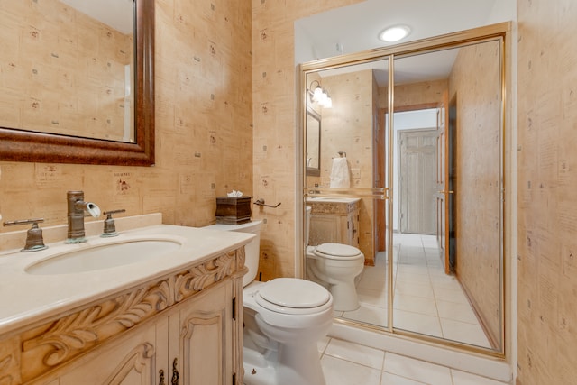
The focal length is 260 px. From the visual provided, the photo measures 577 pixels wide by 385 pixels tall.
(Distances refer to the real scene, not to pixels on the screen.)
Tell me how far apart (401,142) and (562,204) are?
3.15 ft

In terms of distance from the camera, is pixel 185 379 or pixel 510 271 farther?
pixel 510 271

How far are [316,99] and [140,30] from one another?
1.19 meters

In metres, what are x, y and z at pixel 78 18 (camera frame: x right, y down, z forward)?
(-0.81, -0.68, 1.01)

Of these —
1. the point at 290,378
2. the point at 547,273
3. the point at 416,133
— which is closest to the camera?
the point at 547,273

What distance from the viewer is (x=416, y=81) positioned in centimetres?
178

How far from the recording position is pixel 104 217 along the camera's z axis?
1081mm

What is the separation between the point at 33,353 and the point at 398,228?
1.85 m

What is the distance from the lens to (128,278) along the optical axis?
572mm

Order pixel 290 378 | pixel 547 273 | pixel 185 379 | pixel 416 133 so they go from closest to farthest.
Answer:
pixel 185 379 < pixel 547 273 < pixel 290 378 < pixel 416 133

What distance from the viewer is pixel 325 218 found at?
2.00 metres

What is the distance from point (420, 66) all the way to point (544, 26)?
71 centimetres

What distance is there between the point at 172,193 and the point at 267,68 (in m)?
1.23

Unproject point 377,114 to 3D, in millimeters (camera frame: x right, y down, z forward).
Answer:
(634, -560, 1859)

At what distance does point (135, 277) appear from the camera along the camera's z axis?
579 millimetres

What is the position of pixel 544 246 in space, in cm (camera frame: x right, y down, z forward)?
(107, 23, 109)

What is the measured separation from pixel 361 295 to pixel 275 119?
1.48 meters

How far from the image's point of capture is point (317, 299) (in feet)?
4.20

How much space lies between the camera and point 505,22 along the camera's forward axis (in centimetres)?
144

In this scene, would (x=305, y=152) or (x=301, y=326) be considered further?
(x=305, y=152)

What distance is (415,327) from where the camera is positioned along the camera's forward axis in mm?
1724

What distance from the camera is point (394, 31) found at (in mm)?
2016
